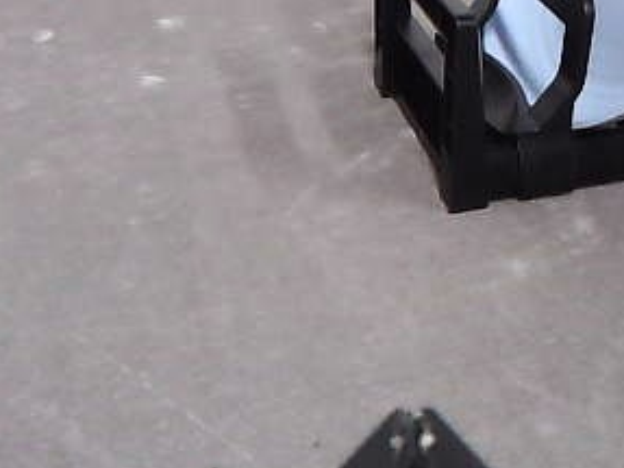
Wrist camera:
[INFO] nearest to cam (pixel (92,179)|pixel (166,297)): pixel (166,297)
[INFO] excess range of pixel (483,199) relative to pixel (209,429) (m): 0.090
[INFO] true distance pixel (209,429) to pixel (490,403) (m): 0.082
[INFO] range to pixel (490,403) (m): 0.290
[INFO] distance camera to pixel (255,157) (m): 0.419
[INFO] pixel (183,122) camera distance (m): 0.447
